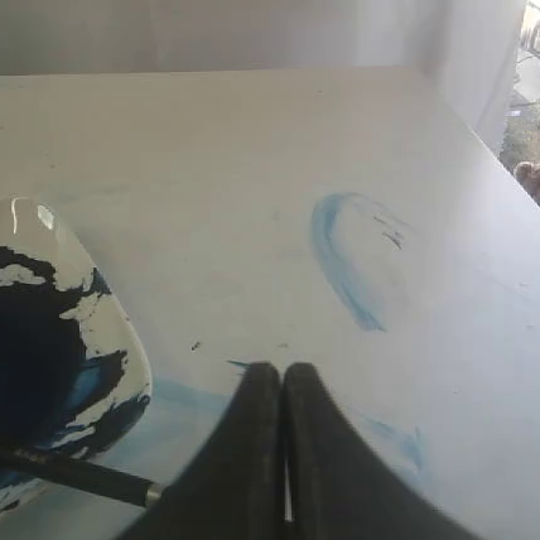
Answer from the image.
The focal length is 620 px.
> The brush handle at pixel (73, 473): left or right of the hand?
left
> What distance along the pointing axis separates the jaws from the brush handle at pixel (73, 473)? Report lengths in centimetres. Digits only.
12
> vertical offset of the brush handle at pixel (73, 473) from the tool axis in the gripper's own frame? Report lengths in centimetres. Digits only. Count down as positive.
11
